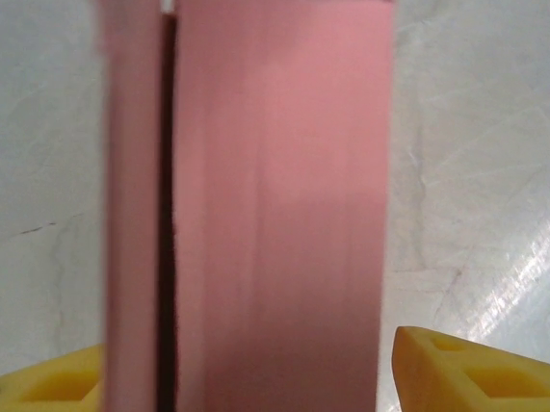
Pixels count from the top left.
**Question:** Relative to the paper box @ 280,214, how far back does the spot at 17,50 sit?
(1) 2.9 cm
(2) 11.0 cm
(3) 5.7 cm
**Answer:** 2

**Question:** What's the straight distance from the paper box @ 280,214 over to the spot at 17,50?
(1) 83.1 cm
(2) 18.0 cm
(3) 38.7 cm
**Answer:** 2

**Question:** What's the distance from my viewpoint to the spot at 327,82?
(1) 16.3 cm
(2) 6.5 cm
(3) 4.1 cm
(4) 10.2 cm
**Answer:** 2

**Question:** Camera-to-spot at 3,294 range?
(1) 27.5 cm
(2) 18.1 cm
(3) 41.7 cm
(4) 63.2 cm
**Answer:** 2

**Question:** Which is closer: the spot at 82,257, the spot at 274,222?
(1) the spot at 82,257
(2) the spot at 274,222
**Answer:** 2

